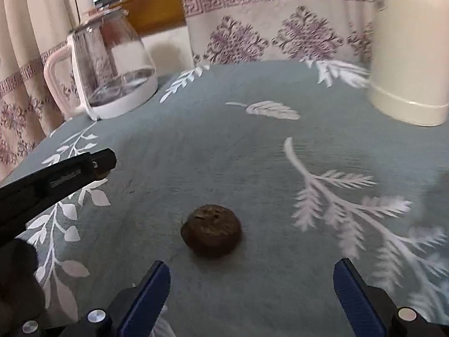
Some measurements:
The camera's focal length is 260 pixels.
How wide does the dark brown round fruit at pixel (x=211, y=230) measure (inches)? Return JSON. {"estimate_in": 1.5}
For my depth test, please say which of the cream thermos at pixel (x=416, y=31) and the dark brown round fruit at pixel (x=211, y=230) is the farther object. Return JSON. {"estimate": "cream thermos"}
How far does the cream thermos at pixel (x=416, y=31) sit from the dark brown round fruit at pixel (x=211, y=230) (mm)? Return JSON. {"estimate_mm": 294}
